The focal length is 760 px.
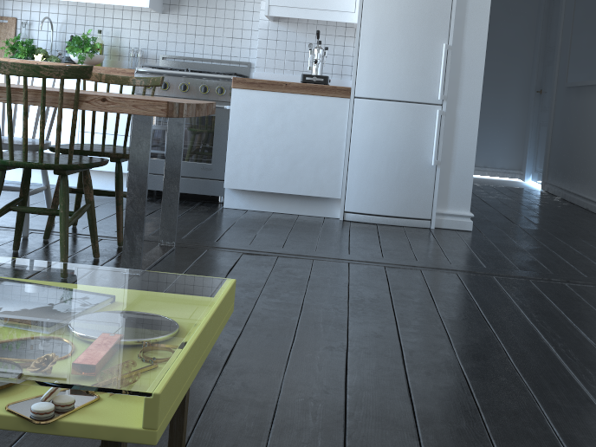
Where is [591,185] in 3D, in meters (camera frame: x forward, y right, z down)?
(6.90, 2.68, -0.34)

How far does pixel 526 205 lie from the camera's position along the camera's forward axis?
6809 millimetres

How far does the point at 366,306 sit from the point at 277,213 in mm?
2223

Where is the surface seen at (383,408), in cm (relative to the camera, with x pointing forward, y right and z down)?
(200, 22, 47)

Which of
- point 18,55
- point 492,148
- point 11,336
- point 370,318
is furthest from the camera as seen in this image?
point 492,148

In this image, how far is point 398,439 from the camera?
1.83 m

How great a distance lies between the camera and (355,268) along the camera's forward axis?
3.61 metres

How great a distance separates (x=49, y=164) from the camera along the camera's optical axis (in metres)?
2.91

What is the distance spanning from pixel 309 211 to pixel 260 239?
3.38 ft

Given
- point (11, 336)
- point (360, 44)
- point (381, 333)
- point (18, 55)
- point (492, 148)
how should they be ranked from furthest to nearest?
point (492, 148) > point (11, 336) > point (18, 55) > point (360, 44) > point (381, 333)

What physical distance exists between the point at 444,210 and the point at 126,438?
4289 millimetres

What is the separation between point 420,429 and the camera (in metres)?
1.89

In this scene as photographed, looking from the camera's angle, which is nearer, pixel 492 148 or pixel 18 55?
pixel 18 55

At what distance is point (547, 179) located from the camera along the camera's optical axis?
332 inches

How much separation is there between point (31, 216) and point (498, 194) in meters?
4.82

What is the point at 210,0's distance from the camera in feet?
18.7

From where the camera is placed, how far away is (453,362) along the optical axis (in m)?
2.40

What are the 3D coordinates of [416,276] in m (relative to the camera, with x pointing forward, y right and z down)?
(3.56, 0.55, 0.24)

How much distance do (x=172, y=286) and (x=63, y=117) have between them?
56.6 inches

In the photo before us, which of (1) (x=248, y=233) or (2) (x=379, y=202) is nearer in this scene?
(1) (x=248, y=233)

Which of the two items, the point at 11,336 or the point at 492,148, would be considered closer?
the point at 11,336

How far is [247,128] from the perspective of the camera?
501 centimetres

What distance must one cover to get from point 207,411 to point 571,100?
22.1 ft
